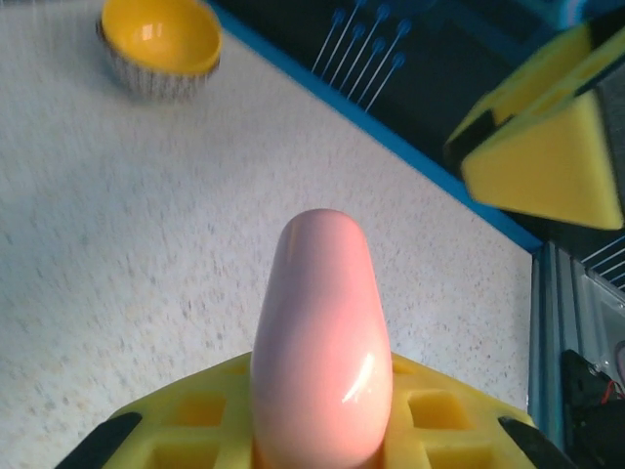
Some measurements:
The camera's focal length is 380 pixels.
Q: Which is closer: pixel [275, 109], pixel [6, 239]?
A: Pixel [6, 239].
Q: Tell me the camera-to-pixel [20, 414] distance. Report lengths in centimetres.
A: 21.8 centimetres.
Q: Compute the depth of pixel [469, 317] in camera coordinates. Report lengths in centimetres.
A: 42.4 centimetres.
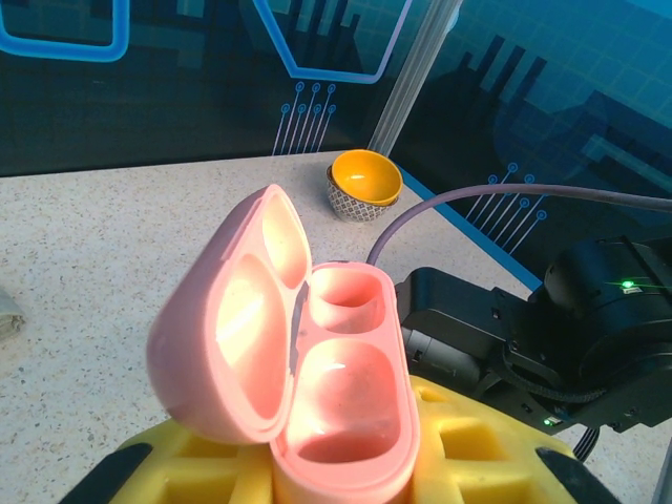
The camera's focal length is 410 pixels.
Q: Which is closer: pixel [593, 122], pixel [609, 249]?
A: Pixel [609, 249].
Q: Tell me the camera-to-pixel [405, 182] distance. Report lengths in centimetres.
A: 87.3 centimetres.
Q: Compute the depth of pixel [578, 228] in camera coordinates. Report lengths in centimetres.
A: 68.1 centimetres.
